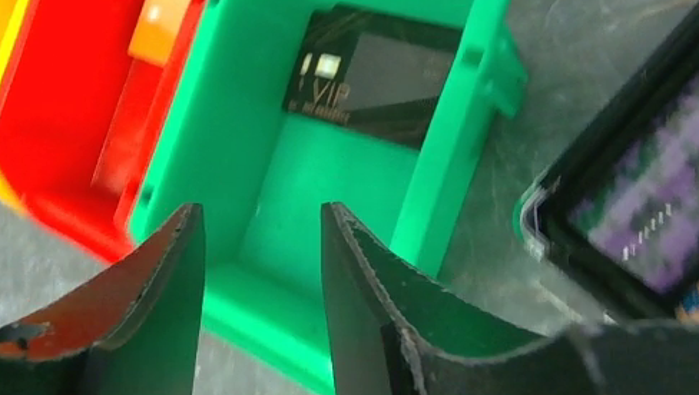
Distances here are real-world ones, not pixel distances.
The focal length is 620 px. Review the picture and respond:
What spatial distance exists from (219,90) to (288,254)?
9.2cm

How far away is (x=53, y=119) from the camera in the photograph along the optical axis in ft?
1.084

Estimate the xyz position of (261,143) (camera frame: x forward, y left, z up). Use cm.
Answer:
(30.6, 4.5, 2.7)

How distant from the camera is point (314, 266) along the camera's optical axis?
0.305 metres

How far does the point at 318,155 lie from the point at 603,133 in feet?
0.429

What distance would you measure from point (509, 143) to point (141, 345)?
228mm

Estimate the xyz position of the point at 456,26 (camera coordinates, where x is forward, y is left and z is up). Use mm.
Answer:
(272, -46, 75)

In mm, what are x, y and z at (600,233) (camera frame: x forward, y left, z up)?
(218, -82, -11)

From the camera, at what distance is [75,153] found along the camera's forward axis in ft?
1.152

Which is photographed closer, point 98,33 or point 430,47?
point 430,47

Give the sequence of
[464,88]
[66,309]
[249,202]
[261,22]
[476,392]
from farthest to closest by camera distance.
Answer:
[249,202] → [261,22] → [464,88] → [66,309] → [476,392]

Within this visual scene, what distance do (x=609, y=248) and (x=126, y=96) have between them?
0.907 ft

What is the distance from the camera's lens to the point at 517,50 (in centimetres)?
27.8

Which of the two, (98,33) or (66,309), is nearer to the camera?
(66,309)

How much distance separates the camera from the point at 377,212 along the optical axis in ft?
0.968

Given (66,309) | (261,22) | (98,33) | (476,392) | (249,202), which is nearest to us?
(476,392)

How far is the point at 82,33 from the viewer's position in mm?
328

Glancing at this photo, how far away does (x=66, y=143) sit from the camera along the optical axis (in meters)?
0.343

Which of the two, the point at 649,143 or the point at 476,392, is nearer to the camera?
the point at 476,392

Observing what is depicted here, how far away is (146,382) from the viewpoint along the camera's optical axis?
2.96 inches

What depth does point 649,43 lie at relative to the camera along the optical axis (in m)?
0.258

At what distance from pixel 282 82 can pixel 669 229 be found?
17.5 centimetres

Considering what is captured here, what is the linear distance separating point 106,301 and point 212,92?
0.615 feet
